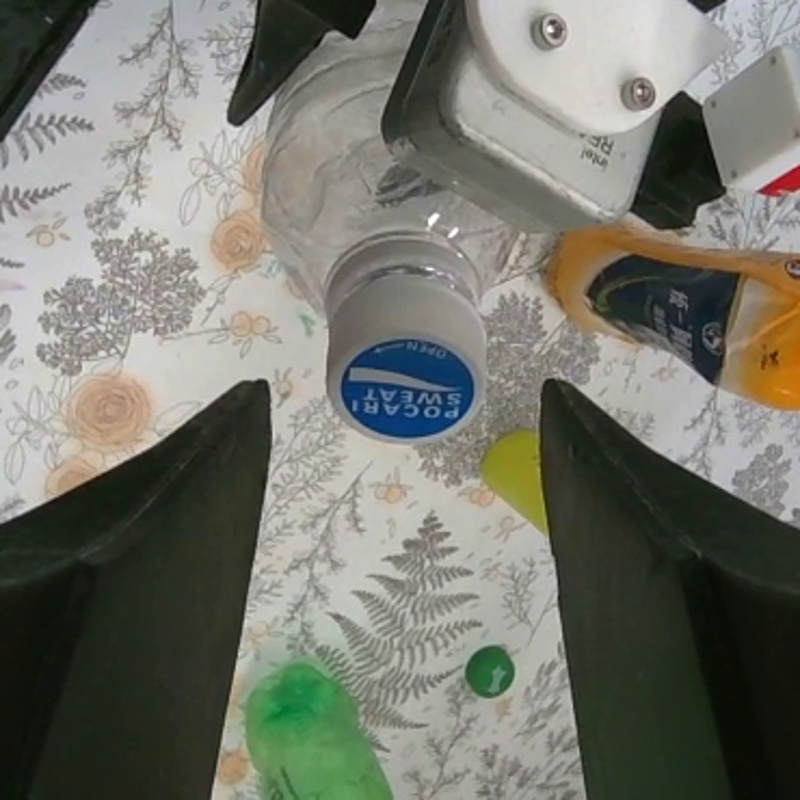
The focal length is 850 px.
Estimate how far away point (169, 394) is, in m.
0.430
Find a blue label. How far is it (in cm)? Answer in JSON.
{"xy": [407, 388], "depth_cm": 15.4}
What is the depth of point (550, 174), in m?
0.139
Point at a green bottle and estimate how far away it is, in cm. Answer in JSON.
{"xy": [308, 744], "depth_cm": 42.1}
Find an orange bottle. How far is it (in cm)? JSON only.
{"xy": [779, 329], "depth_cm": 33.4}
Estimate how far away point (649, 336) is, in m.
0.417
